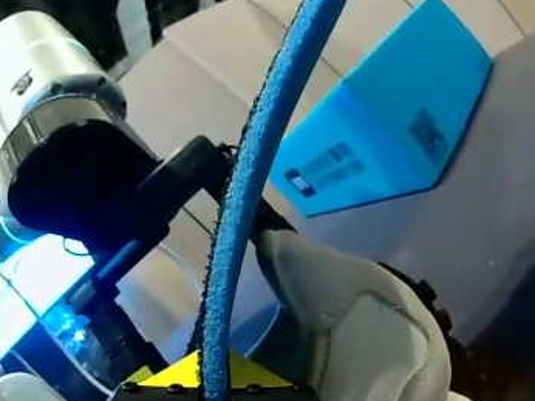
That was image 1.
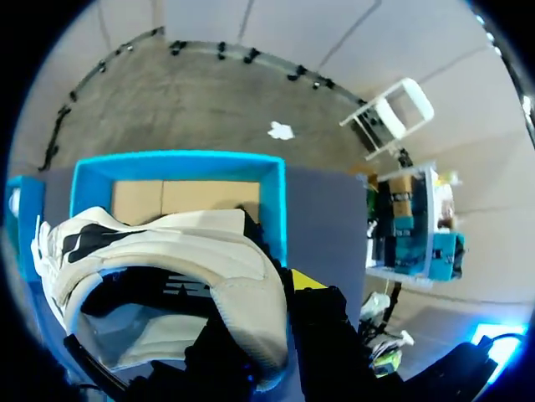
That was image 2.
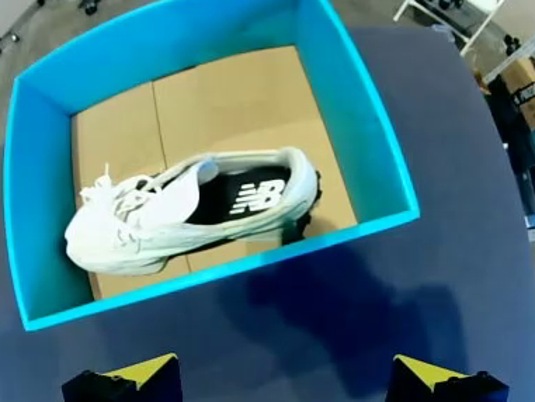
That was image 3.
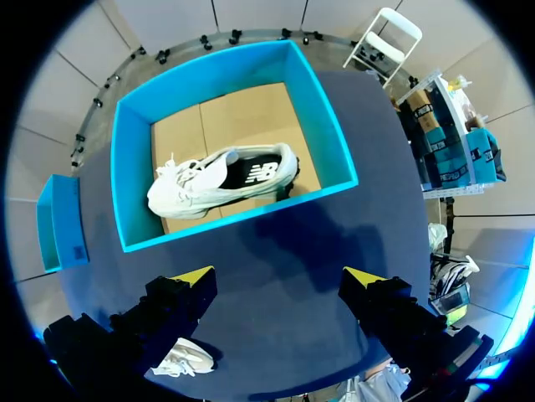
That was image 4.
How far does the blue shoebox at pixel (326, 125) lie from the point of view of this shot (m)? 0.246 m
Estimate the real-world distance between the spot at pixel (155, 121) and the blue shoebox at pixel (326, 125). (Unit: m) 0.402 m
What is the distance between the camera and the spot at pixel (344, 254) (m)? 0.360 m
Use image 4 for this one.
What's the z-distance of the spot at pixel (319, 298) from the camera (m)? 0.353 m
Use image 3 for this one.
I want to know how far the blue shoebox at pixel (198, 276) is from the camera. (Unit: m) 0.202 m
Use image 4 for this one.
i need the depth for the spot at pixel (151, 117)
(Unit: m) 0.299 m
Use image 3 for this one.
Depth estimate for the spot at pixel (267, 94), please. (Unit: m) 0.383 m
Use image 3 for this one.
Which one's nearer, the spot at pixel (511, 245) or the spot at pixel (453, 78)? the spot at pixel (511, 245)
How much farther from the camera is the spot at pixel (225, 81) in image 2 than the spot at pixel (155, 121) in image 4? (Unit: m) 0.858 m
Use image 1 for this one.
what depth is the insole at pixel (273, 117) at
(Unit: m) 0.072 m
